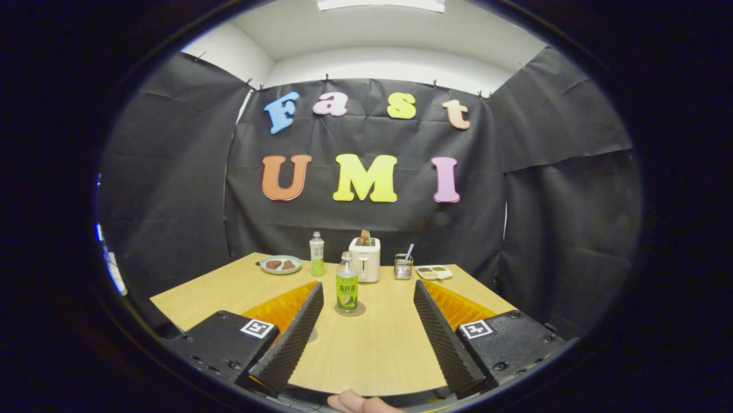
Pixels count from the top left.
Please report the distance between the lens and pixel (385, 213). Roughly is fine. 99 cm
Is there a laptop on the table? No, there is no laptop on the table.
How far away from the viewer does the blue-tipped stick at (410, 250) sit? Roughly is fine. 80 cm
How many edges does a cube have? A cube has twelve edges.
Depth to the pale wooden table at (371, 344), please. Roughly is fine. 32 cm
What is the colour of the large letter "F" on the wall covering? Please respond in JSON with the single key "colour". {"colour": "blue"}
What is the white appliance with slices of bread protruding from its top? It is a toaster.
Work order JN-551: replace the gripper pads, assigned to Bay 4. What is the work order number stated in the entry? JN-551
